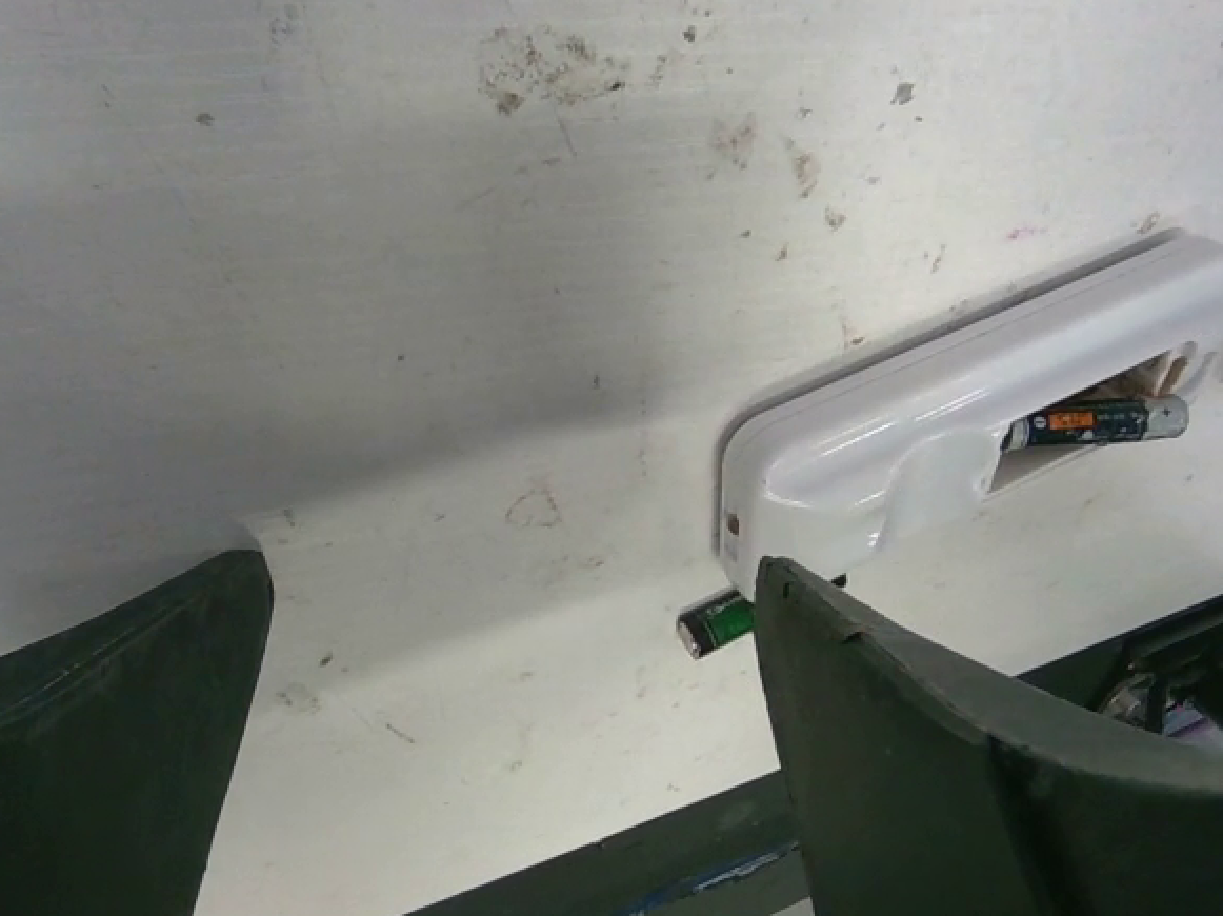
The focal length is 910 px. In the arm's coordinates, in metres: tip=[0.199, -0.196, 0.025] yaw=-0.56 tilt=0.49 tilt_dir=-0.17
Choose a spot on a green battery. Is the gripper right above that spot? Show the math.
Green battery: pixel (720, 618)
Going straight down, the gripper lands at: (464, 497)
Error right in the picture ≈ 0.060 m
Error up in the picture ≈ -0.058 m
Picture right, in the arm's axes = (cos(yaw), sin(yaw)) = (cos(-0.56), sin(-0.56)) = (0.847, -0.531)
Picture up, in the arm's axes = (-sin(yaw), cos(yaw)) = (0.531, 0.847)
Move = error right × picture right + error up × picture up = 0.060 × (0.847, -0.531) + (-0.058) × (0.531, 0.847) = (0.020, -0.081) m
Goal = tip + move = (0.199, -0.196) + (0.020, -0.081) = (0.219, -0.277) m
Distance to move = √(0.020² + (-0.081)²) = 0.083 m
Lined up (within 0.02 m)? 0.083 ≥ 0.02, so no
